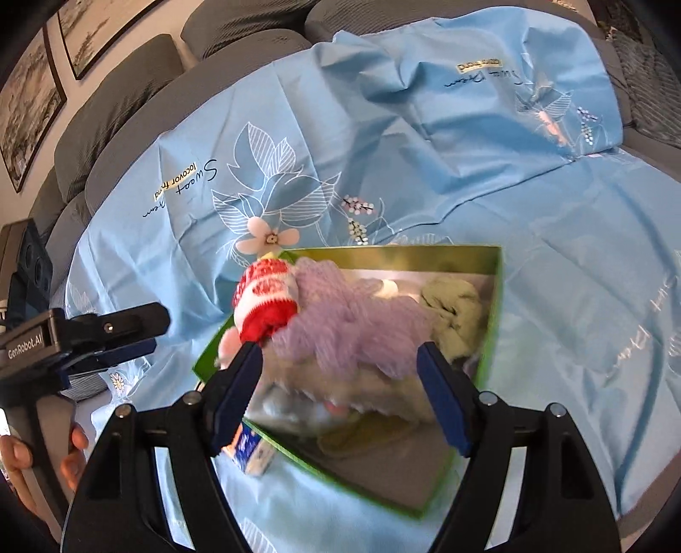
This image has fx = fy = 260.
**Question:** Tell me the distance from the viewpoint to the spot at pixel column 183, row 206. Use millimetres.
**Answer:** 336 millimetres

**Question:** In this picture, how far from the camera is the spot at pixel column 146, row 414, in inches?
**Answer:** 2.4 inches

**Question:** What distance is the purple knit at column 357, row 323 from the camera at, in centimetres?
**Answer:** 14.7 centimetres

